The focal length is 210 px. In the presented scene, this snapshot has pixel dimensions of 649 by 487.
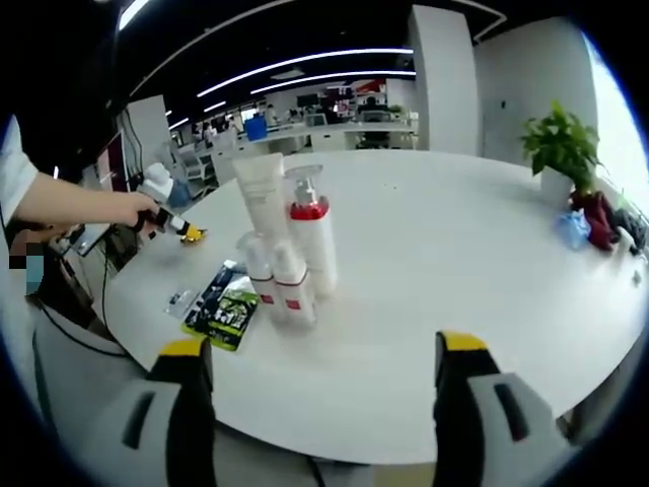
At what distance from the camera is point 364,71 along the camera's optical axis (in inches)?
158.10

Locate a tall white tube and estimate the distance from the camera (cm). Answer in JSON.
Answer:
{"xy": [262, 193], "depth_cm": 21.5}

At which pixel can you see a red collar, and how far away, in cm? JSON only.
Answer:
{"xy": [310, 211], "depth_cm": 21.4}

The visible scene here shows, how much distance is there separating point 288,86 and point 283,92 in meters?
0.22

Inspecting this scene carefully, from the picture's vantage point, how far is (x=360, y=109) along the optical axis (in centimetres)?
346.0

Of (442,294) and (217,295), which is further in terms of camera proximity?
(217,295)

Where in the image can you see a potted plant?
(561,147)

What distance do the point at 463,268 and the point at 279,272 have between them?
276 mm

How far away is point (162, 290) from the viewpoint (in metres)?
0.32

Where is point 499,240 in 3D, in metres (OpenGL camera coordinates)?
(0.349, 0.003, -0.312)

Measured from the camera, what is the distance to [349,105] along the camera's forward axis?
395.3 cm

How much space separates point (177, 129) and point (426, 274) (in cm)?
644.5

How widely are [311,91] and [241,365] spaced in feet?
19.52

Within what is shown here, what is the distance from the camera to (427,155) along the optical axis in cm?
88.1

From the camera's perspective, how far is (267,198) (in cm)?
21.7

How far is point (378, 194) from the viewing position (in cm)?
53.8

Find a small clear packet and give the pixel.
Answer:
(183, 299)

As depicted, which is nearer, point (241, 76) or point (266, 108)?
point (241, 76)

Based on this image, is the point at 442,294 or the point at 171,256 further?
the point at 171,256

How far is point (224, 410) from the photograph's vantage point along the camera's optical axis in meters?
0.15

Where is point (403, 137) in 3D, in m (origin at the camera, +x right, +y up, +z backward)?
(1.293, 1.686, -2.948)

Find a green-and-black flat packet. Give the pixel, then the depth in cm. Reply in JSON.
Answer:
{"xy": [225, 303], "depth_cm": 28.2}
